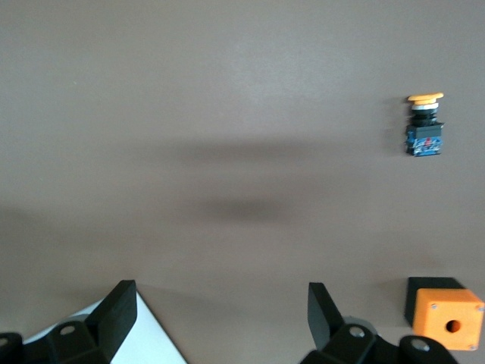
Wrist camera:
Operator: the 3d offset from hand to the orange box near (448, 322) in hand frame
Measure in metres. Tell me briefly.
Robot: Approximately 0.307 m to the right, 0.170 m down and 0.234 m forward.
